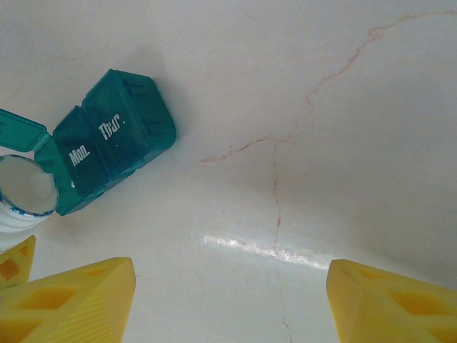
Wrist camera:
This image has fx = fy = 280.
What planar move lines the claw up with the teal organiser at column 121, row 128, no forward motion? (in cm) It needs 4.6 cm left and 3.6 cm up.
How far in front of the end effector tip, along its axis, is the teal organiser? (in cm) The teal organiser: 4.4 cm.
